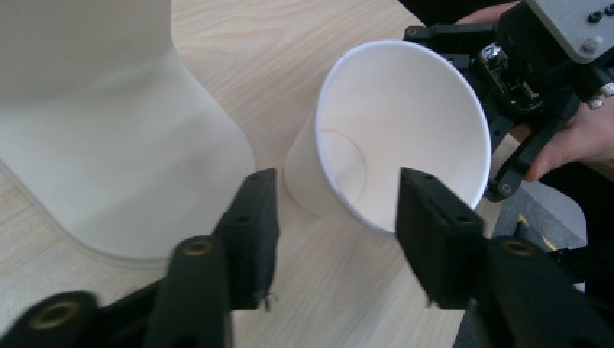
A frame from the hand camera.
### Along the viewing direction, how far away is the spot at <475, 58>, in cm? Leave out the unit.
19.2

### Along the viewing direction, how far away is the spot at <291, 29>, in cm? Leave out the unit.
27.1

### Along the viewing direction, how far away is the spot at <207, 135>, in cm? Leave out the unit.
17.9

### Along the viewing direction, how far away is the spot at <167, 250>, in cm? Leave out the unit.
14.5

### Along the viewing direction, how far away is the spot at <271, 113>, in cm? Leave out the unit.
21.8

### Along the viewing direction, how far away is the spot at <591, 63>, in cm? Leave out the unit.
13.8

